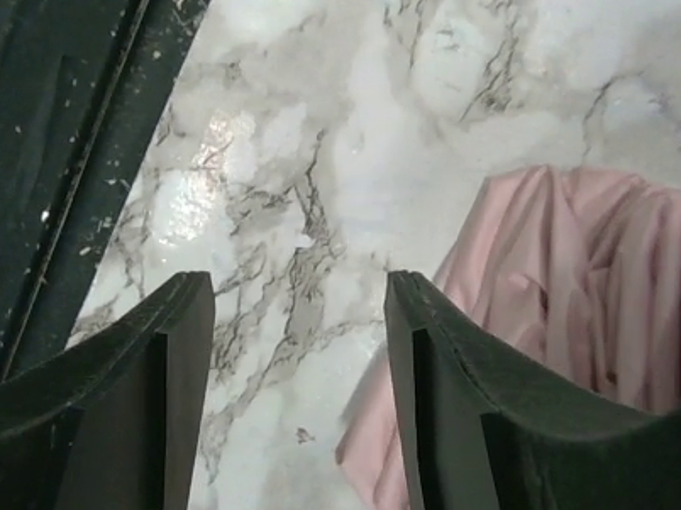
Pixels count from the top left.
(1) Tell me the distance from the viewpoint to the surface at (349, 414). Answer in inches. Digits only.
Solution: 11.0
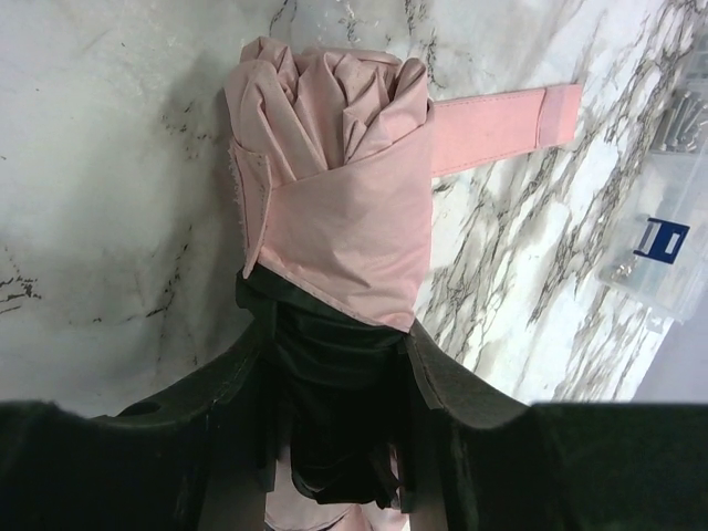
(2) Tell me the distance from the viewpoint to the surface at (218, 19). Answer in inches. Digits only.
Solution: 4.5
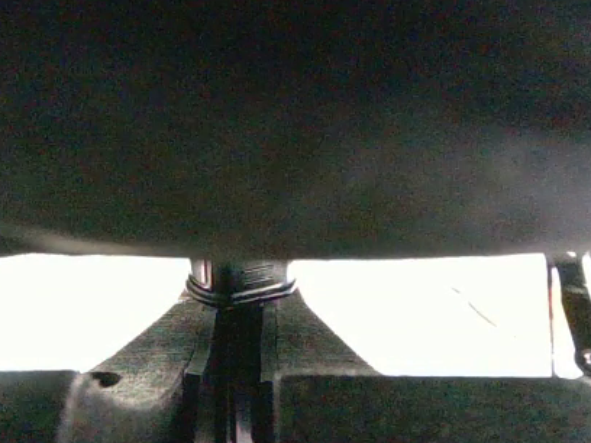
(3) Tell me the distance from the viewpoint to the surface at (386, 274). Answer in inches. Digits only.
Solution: 20.6
